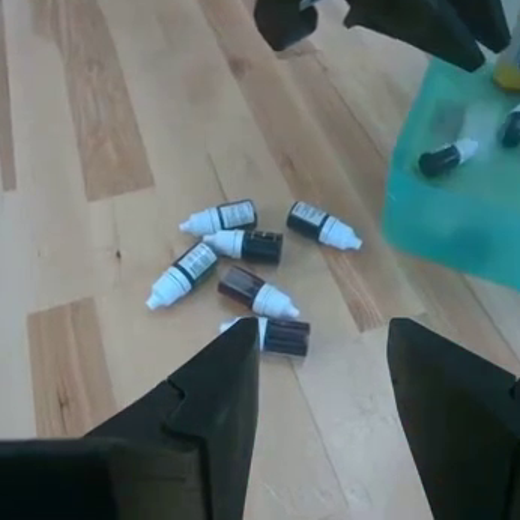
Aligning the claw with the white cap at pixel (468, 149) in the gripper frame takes 12.9 centimetres right and 0.0 centimetres up.
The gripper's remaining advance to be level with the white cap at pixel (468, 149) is 26.6 centimetres.
